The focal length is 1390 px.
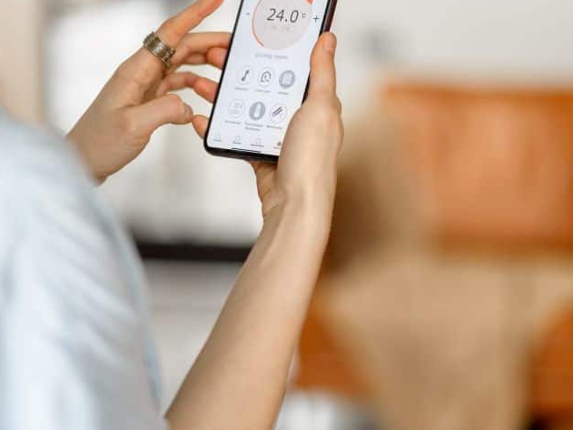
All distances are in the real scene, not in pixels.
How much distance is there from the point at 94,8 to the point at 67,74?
261 millimetres

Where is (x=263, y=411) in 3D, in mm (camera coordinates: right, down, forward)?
(-12, 100, 710)

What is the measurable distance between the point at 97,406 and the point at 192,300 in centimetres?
408

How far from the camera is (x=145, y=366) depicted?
651mm

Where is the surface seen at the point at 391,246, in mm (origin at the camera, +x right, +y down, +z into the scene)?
(284, 86, 3755)

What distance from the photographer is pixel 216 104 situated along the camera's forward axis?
3.07 feet

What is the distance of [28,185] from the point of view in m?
0.58

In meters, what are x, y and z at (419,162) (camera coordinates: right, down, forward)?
(0.37, -0.15, 3.84)

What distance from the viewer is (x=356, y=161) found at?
12.4 feet

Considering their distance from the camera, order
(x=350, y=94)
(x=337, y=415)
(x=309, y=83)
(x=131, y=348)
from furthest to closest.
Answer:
(x=350, y=94), (x=337, y=415), (x=309, y=83), (x=131, y=348)

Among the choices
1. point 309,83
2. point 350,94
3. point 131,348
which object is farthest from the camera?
point 350,94

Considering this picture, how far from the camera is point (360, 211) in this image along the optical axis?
3.73m

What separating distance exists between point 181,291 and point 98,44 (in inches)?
39.0

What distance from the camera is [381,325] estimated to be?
10.9 ft

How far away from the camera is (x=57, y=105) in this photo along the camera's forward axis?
4.98 m

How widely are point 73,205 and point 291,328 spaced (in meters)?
0.18

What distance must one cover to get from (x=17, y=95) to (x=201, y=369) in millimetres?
716

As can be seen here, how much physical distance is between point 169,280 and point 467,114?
150 centimetres

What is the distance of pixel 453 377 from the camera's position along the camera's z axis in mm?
3222

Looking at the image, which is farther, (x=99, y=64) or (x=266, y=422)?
(x=99, y=64)

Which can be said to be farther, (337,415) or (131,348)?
(337,415)

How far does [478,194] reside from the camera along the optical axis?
12.5 ft
